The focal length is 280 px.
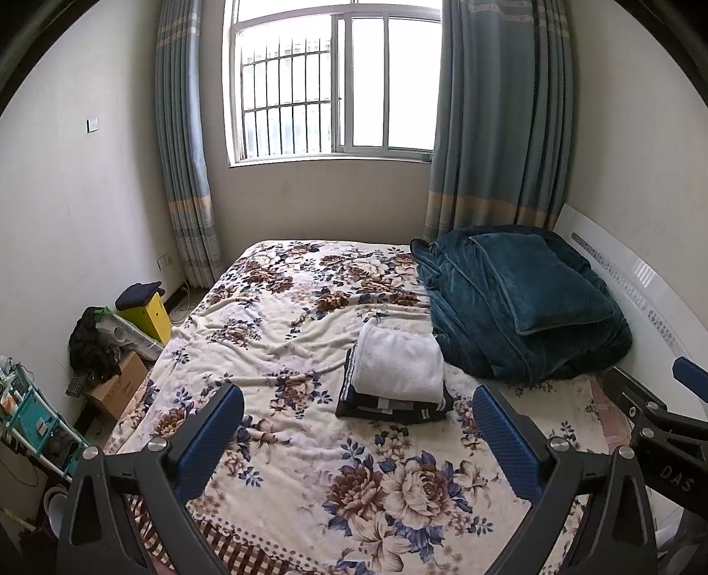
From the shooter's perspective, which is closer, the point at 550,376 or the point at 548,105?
the point at 550,376

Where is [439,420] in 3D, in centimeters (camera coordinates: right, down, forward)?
(25.6, 39.6, 73.7)

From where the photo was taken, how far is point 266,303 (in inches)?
47.76

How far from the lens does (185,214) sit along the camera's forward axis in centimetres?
181.0

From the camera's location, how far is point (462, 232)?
53.32 inches

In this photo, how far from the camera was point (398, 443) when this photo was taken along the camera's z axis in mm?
680

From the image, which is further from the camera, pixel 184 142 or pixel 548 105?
pixel 184 142

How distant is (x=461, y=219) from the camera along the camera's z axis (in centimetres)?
161.4

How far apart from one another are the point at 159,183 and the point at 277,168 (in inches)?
39.55

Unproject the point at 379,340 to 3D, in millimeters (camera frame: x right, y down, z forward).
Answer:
(75, 156, 815)

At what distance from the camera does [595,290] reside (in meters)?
0.73

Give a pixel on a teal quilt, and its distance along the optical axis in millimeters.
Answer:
(513,313), 838 millimeters

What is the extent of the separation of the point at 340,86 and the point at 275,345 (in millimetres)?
1656

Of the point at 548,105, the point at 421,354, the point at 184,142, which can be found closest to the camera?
the point at 421,354

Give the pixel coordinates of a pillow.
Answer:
(545, 281)

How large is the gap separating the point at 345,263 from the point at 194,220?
1292mm

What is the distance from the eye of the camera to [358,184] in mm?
1712

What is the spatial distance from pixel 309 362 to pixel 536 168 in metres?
1.68

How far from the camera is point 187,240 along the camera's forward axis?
1928 millimetres

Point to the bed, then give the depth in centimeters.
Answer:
(282, 322), 109.5 centimeters
